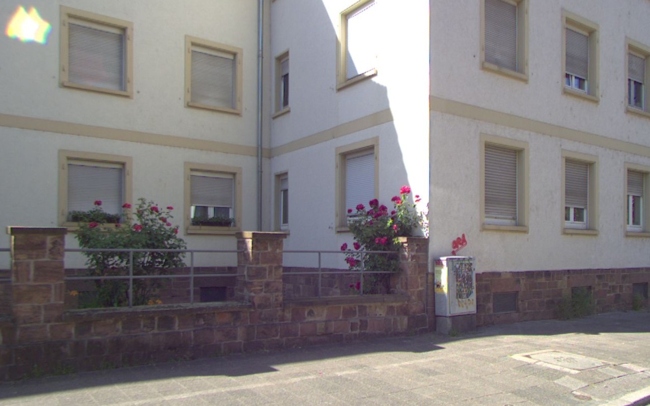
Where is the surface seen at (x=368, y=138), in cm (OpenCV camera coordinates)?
(90, -124, 1105)

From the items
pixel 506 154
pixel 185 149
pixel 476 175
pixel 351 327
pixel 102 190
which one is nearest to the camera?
pixel 351 327

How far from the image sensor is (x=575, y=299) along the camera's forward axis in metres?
11.6

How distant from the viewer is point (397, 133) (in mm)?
10337

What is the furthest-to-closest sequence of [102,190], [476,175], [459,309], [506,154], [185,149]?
[185,149] → [102,190] → [506,154] → [476,175] → [459,309]

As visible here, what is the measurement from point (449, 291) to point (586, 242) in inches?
191

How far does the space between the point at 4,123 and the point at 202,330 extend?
721cm

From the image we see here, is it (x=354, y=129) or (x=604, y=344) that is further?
(x=354, y=129)

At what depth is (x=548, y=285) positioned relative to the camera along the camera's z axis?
11.2 meters

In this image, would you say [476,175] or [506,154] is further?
[506,154]

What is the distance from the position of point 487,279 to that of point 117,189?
27.4 feet

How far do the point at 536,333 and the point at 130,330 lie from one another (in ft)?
22.2

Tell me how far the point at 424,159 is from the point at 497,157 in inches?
79.4

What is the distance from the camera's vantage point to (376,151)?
1085 cm

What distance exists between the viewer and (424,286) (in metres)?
9.34

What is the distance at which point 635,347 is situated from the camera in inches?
326

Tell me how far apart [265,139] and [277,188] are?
4.29 ft

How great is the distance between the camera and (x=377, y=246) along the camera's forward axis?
944 centimetres

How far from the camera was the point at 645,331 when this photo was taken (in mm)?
9864

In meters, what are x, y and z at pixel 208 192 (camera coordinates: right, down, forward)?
(-2.92, -0.24, 13.77)

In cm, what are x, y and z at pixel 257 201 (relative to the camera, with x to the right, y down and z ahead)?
(-175, -3, 1433)

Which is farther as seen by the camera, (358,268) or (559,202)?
(559,202)

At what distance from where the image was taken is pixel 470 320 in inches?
370
